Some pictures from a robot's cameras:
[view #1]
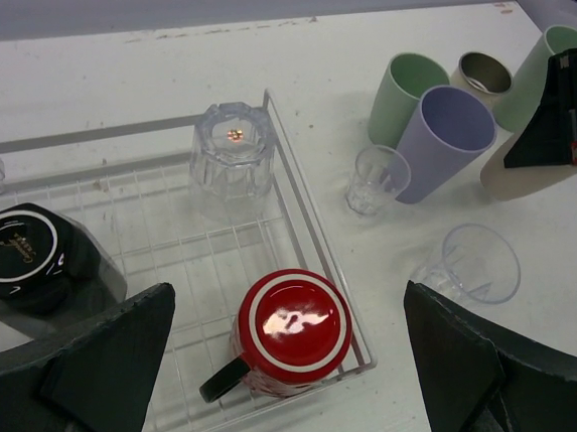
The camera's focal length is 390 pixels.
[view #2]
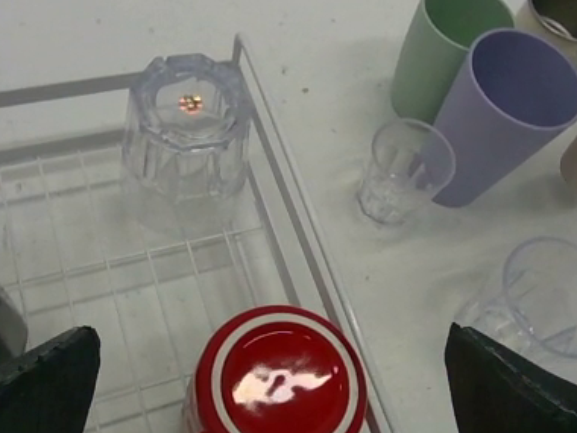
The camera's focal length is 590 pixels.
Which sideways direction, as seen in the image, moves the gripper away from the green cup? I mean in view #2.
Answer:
Left.
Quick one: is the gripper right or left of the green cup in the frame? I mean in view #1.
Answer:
Left.
